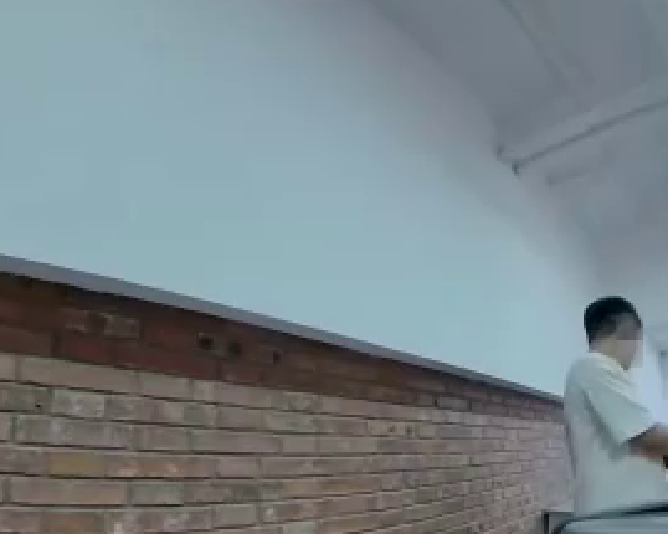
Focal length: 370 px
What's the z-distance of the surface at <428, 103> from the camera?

Roughly 1696 mm from the viewpoint.

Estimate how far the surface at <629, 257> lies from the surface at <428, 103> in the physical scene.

approx 2592 mm

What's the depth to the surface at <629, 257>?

The camera is 2928 mm from the surface at <629, 257>.

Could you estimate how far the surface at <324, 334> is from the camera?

Roughly 917 mm from the viewpoint.

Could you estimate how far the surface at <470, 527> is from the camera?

I'd say 1155 mm.

